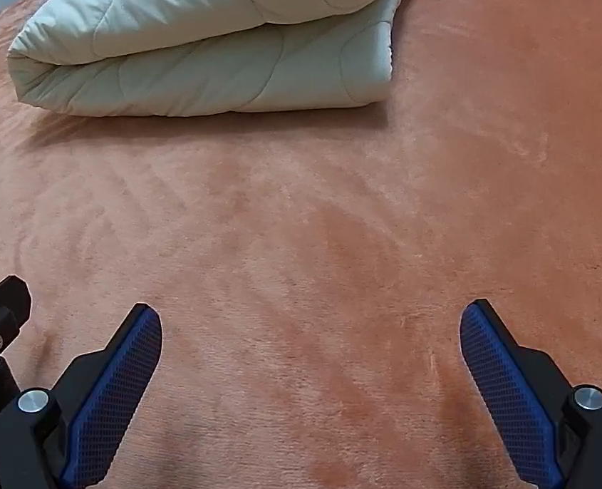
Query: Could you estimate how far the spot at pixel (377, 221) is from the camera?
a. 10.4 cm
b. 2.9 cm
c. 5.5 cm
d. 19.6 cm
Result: d
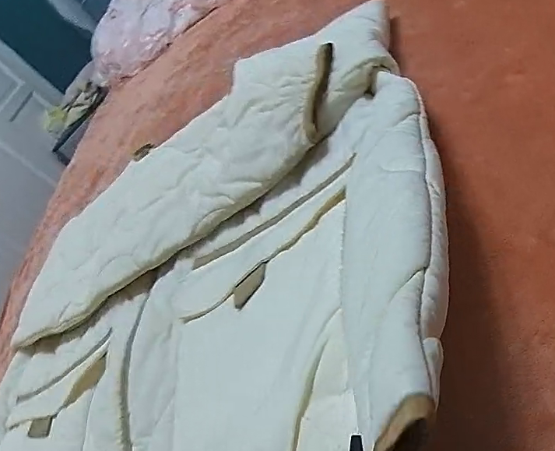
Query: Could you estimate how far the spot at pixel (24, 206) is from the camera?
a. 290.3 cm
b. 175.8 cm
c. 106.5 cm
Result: b
